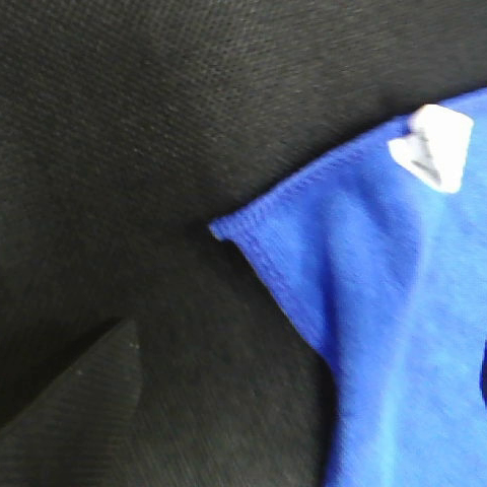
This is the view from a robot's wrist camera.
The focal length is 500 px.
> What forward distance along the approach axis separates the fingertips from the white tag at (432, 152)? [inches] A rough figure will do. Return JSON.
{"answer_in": 2}
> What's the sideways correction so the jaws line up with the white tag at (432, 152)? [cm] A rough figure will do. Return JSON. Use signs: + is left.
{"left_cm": -4}
